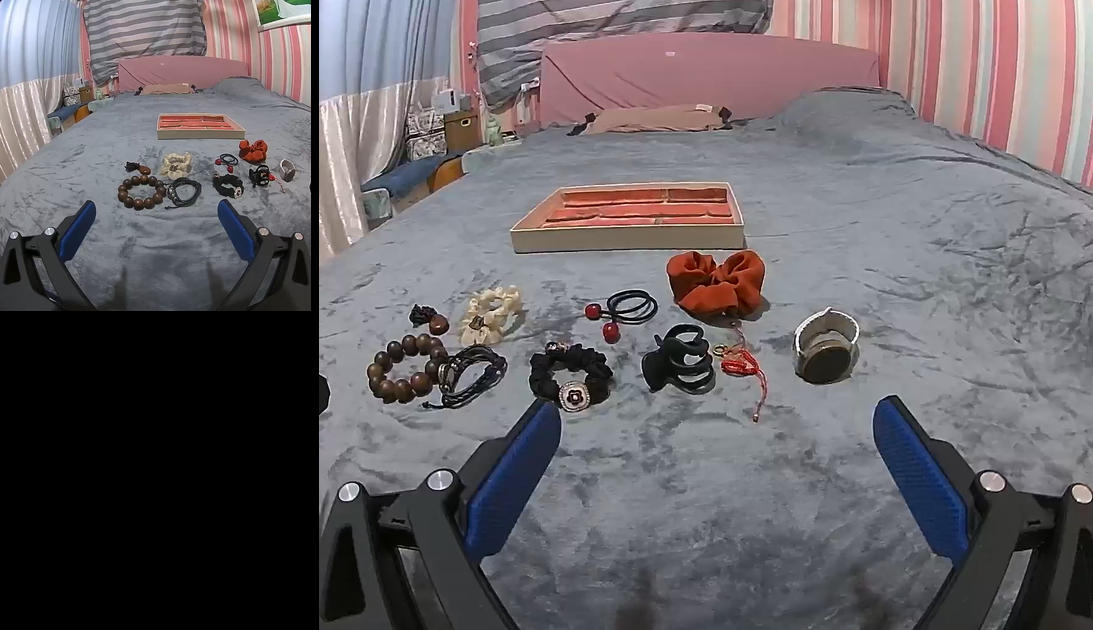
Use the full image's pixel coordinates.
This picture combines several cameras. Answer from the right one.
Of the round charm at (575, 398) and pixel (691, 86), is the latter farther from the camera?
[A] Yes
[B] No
[A]
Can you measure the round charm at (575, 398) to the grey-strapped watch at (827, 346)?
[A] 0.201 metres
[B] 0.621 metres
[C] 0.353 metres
[A]
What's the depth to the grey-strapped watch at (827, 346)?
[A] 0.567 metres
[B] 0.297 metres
[B]
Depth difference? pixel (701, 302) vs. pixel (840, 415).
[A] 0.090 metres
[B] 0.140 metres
[A]
